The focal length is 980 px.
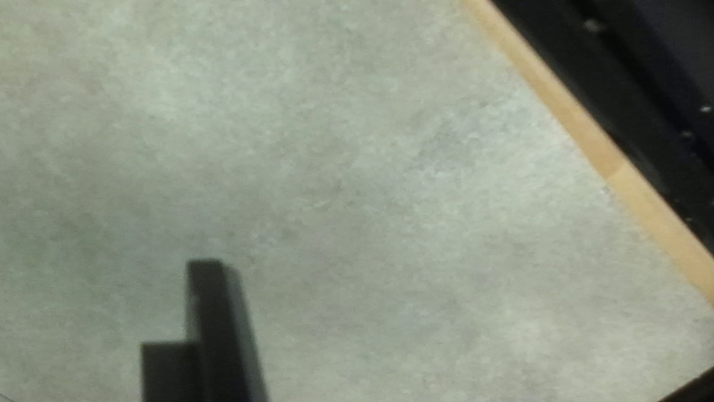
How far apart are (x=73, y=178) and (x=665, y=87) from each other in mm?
148

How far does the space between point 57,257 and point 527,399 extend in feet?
0.481

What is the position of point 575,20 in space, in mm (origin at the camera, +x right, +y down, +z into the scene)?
(50, -42, 253)

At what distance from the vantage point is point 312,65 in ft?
0.785

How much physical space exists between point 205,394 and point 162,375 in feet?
0.057

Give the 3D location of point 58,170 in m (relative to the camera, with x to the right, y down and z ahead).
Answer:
(-0.074, -0.008, 0.239)

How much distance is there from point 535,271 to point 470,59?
6.7cm

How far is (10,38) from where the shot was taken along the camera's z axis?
0.220 m

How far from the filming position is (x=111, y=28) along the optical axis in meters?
0.224

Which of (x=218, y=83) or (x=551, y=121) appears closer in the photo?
(x=218, y=83)

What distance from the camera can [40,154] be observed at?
0.236 m

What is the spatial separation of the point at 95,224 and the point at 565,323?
13.6 cm

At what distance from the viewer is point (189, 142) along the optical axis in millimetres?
242

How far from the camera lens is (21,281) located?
9.97 inches

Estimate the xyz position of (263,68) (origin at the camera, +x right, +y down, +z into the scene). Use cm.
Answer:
(-2.3, -3.1, 23.7)

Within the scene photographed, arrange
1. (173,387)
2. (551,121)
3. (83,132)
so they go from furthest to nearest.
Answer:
(551,121), (83,132), (173,387)

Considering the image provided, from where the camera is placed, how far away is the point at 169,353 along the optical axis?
135 millimetres

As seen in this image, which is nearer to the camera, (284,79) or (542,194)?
(284,79)

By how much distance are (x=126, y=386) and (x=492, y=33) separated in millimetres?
137

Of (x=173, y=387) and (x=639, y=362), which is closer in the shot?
(x=173, y=387)

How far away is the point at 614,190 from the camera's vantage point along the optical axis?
0.274 m

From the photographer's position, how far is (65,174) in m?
0.240

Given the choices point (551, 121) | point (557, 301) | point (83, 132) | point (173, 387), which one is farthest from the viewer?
point (557, 301)
